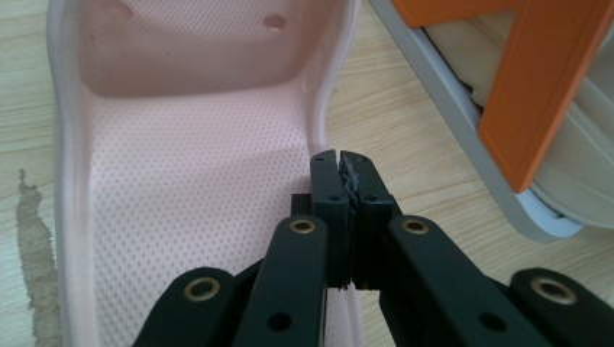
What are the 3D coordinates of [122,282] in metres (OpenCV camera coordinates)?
(-0.055, 0.033, 0.093)

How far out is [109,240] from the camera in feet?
0.32

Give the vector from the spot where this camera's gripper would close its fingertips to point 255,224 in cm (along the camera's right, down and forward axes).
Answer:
(-2.9, 1.7, 0.3)

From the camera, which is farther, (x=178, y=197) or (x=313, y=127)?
(x=313, y=127)

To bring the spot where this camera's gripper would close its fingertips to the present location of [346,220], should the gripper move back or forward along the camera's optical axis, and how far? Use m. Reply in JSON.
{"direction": "back", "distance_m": 0.030}

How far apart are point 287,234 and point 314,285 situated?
0.057ft

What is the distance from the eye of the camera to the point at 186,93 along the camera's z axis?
0.13 meters

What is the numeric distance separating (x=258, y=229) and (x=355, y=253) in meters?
0.04

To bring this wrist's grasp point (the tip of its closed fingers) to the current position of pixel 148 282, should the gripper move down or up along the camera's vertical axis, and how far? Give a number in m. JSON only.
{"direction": "down", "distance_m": 0.031}

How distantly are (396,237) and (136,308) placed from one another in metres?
0.08

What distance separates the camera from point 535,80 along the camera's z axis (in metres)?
0.13

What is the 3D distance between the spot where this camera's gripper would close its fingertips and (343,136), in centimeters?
5.0

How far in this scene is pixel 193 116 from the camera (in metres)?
0.13

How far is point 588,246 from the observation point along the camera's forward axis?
174 millimetres

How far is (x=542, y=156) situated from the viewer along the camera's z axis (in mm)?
145

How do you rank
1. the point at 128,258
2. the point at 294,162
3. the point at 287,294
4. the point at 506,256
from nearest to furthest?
1. the point at 287,294
2. the point at 128,258
3. the point at 294,162
4. the point at 506,256

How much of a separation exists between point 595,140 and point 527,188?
0.04 meters

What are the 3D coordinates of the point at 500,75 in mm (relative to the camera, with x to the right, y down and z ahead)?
(89, -45, 144)

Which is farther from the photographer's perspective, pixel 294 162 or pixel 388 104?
pixel 388 104

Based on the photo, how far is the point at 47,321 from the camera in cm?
10.0

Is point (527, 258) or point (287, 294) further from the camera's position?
point (527, 258)

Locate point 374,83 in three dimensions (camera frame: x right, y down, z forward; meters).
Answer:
(0.037, -0.050, 0.174)

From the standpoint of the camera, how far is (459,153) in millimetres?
173

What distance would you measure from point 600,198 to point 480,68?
82 millimetres

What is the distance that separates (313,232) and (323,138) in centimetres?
7.8

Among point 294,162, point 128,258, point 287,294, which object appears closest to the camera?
point 287,294

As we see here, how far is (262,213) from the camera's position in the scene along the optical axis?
11.8 cm
